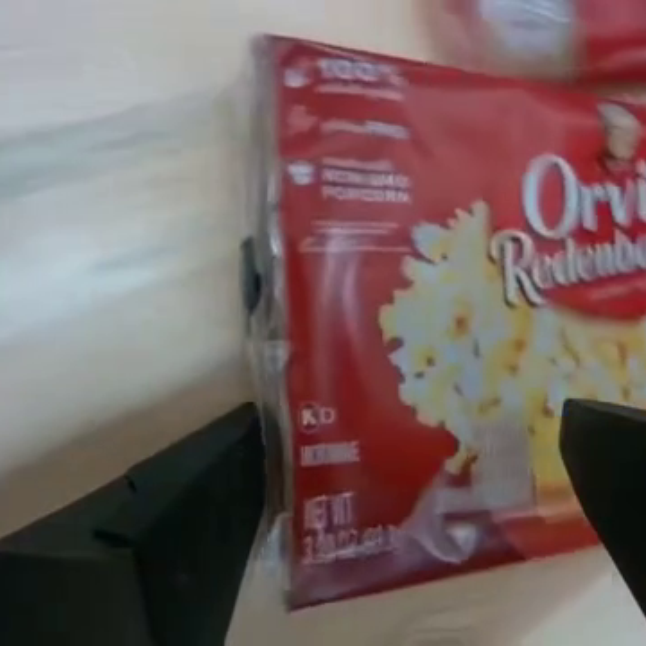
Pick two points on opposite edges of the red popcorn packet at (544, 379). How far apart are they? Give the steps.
Physical span ≈ 9.7 cm
Edge pixels: (504, 80), (567, 551)
Span in pixels = √((567 − 504)² + (551 − 80)²) = 475 px
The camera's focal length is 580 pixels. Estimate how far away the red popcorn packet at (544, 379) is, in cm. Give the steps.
Depth = focal length × physical span ÷ span in pixels = 580 × 9.7 ÷ 475 = 11.8 cm
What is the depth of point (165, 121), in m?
0.110
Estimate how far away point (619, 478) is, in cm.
8.4
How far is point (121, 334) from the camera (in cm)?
10.4
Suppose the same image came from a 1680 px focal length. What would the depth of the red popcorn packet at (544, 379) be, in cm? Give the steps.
Depth = focal length × physical span ÷ span in pixels = 1680 × 9.7 ÷ 475 = 34.3 cm
